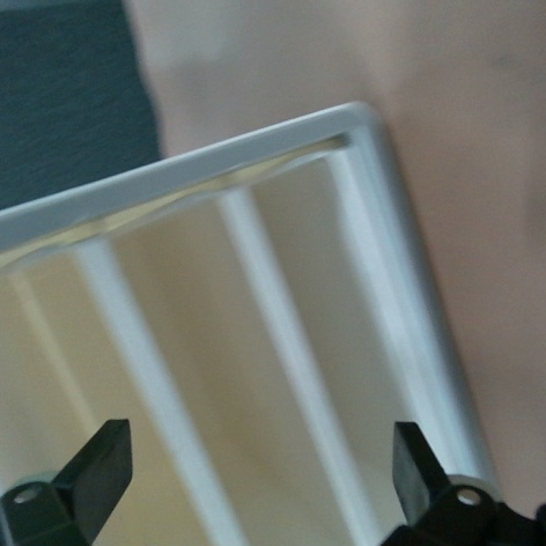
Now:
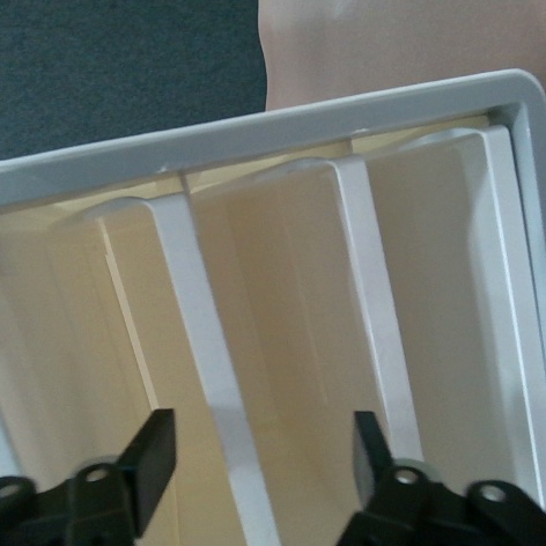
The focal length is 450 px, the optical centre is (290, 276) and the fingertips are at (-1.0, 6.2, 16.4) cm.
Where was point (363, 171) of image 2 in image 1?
[249, 195]
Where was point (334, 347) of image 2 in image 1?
[252, 341]
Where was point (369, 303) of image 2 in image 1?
[272, 298]
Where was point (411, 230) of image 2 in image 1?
[298, 235]
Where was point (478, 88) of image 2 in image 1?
[325, 120]
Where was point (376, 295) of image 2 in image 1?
[276, 290]
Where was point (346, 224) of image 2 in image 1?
[243, 238]
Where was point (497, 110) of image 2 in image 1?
[346, 133]
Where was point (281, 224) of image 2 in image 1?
[188, 247]
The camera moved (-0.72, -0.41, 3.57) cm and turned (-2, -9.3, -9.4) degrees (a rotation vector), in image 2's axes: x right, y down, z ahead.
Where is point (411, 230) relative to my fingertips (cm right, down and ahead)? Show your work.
Match in image 1: (298, 235)
Lens distortion: small
With the camera's turn undone = (298, 235) rotated by (2, 9.3, 9.4) degrees = (380, 226)
Parallax in x = 380 - 411 = -31 px
Pixels from centre = 380 - 290 = 90 px
Depth = (focal length * move right - pixels from centre * move ahead) / parallax = (450 * (-0.72) - 90 * 3.57) / (-31) = (-324 - 321.3) / (-31) = -645.3 / (-31) = 20.8 cm
Right of the camera = (x - centre x) * depth / focal length = (411 - 290) * 20.8 / 450 = 5.6 cm
Down from the camera = (y - centre y) * depth / focal length = (230 - 276) * 20.8 / 450 = -2.1 cm
Offset = (right, down, depth) - fingertips = (5.6, -2.1, 20.8) - (-1.0, 6.2, 16.4) = (6.6, -8.3, 4.4) cm
Between the fingers? no
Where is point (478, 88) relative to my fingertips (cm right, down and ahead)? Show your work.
Match in image 1: (325, 120)
Lens distortion: small
With the camera's turn undone = (325, 120) rotated by (2, 9.3, 9.4) degrees = (429, 111)
Parallax in x = 429 - 478 = -49 px
Pixels from centre = 429 - 290 = 139 px
Depth = (focal length * move right - pixels from centre * move ahead) / parallax = (450 * (-0.72) - 139 * 3.57) / (-49) = (-324 - 496.23) / (-49) = -820.23 / (-49) = 16.7 cm
Right of the camera = (x - centre x) * depth / focal length = (478 - 290) * 16.7 / 450 = 7.0 cm
Down from the camera = (y - centre y) * depth / focal length = (88 - 276) * 16.7 / 450 = -7.0 cm
Offset = (right, down, depth) - fingertips = (7.0, -7.0, 16.7) - (-1.0, 6.2, 16.4) = (8.0, -13.2, 0.3) cm
Between the fingers? no
